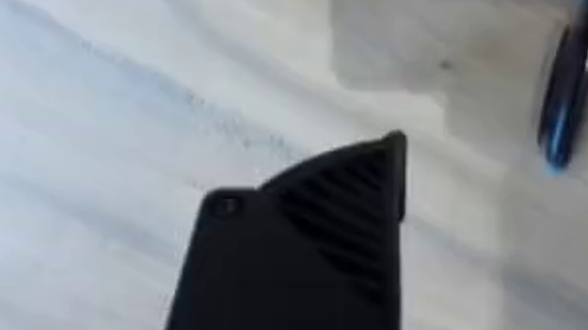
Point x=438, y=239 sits 310 mm from the camera.
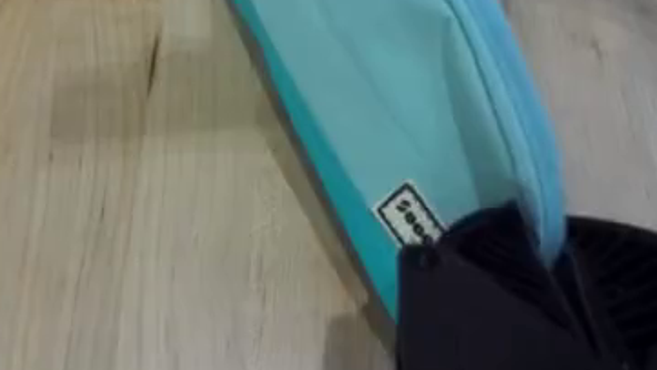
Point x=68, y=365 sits 240 mm from the camera.
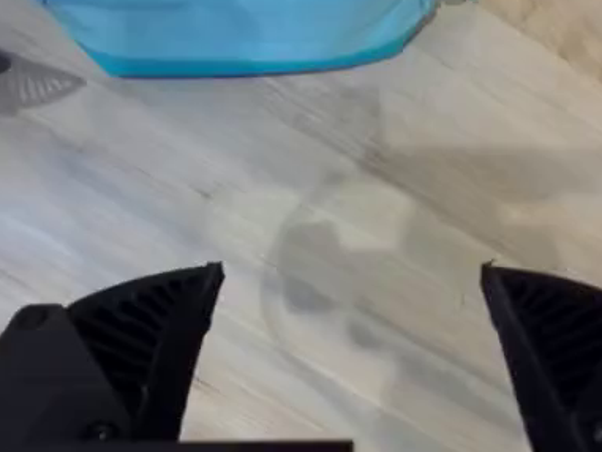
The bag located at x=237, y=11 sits 329 mm from the camera.
